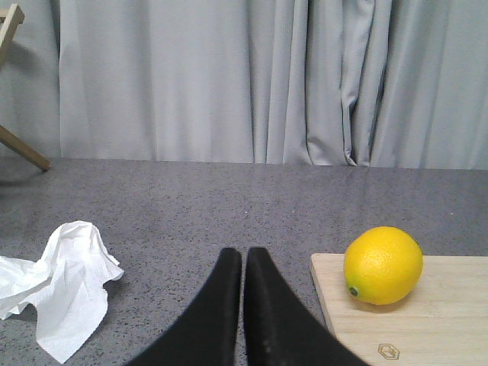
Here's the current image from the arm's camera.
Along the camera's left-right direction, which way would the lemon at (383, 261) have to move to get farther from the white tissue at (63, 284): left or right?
Right.

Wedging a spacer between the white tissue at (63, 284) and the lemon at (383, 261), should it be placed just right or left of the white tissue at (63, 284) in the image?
Right.

